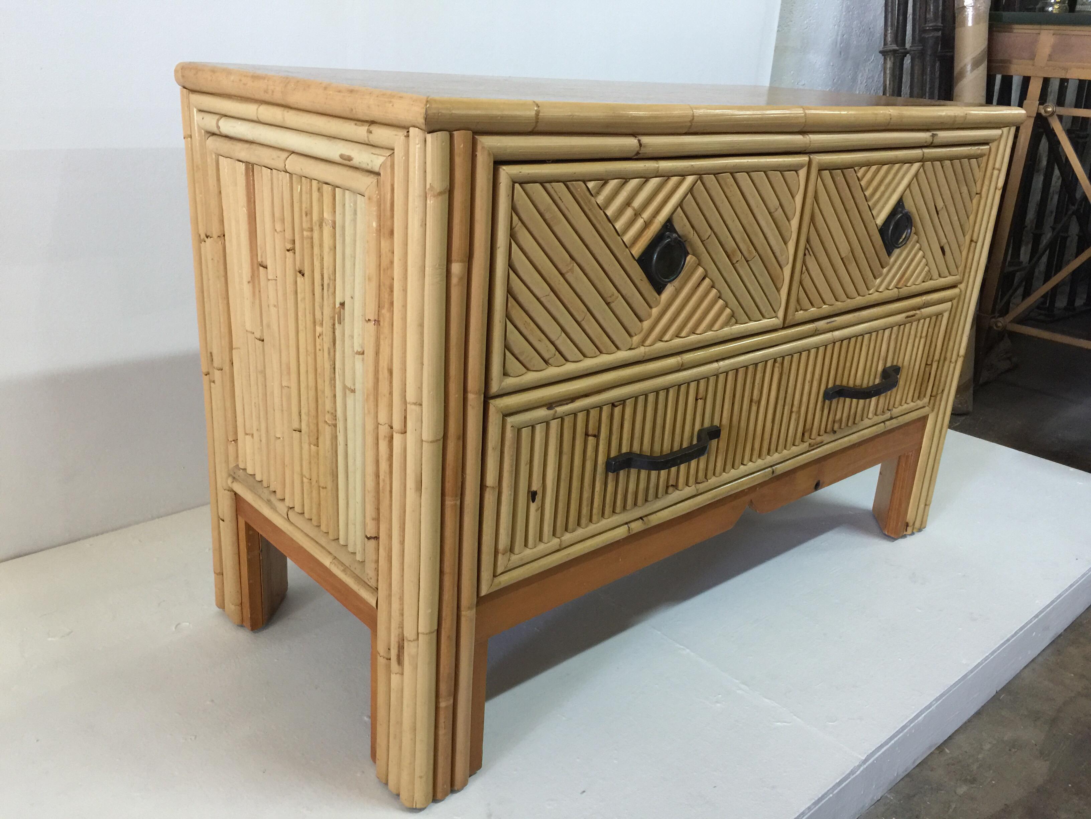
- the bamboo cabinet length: 110 centimetres
